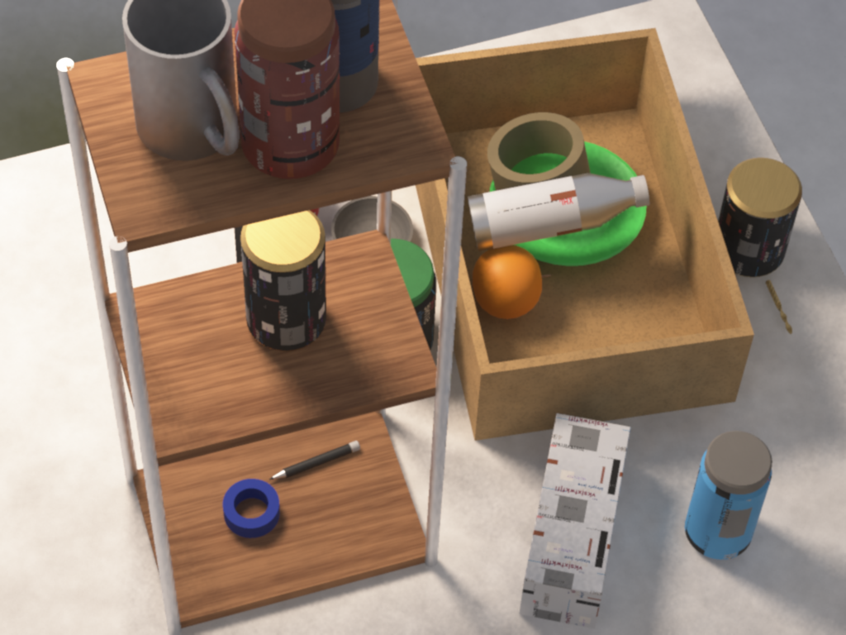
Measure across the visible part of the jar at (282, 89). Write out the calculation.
Real size ≈ 6.8 cm
Opposite edges: (238, 89), (339, 89)
Size in the image = 339 - 238 = 101 px
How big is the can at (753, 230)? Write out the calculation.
Real size ≈ 12.5 cm
Opposite edges: (743, 275), (771, 158)
Size in the image = sqrt((771 - 743)^2 + (275 - 158)^2) = 120 px
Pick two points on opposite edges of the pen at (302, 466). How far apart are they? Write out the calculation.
Real size ≈ 9.1 cm
Opposite edges: (269, 479), (359, 444)
Size in the image = sqrt((359 - 269)^2 + (479 - 444)^2) = 97 px
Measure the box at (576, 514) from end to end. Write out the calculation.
Real size ≈ 19.1 cm
Opposite edges: (556, 621), (594, 420)
Size in the image = sqrt((594 - 556)^2 + (621 - 420)^2) = 205 px
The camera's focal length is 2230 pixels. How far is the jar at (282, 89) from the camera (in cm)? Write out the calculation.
Distance from the camera = focal length * real size / size in the image = 2230 * 6.8 / 101 = 150.1 cm
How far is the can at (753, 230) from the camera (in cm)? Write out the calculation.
Distance from the camera = focal length * real size / size in the image = 2230 * 12.5 / 120 = 232.3 cm
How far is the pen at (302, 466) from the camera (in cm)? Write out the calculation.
Distance from the camera = focal length * real size / size in the image = 2230 * 9.1 / 97 = 209.2 cm
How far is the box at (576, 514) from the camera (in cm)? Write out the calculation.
Distance from the camera = focal length * real size / size in the image = 2230 * 19.1 / 205 = 207.8 cm
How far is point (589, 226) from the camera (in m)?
2.167
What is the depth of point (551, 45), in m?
2.263
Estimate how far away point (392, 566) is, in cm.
205.4
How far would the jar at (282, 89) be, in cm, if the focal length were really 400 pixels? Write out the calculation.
Distance from the camera = focal length * real size / size in the image = 400 * 6.8 / 101 = 26.9 cm
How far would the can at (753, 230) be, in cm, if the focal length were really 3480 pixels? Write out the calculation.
Distance from the camera = focal length * real size / size in the image = 3480 * 12.5 / 120 = 362.5 cm
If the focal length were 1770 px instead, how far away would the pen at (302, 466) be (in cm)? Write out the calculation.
Distance from the camera = focal length * real size / size in the image = 1770 * 9.1 / 97 = 166.1 cm
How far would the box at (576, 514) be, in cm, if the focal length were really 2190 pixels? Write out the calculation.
Distance from the camera = focal length * real size / size in the image = 2190 * 19.1 / 205 = 204.0 cm
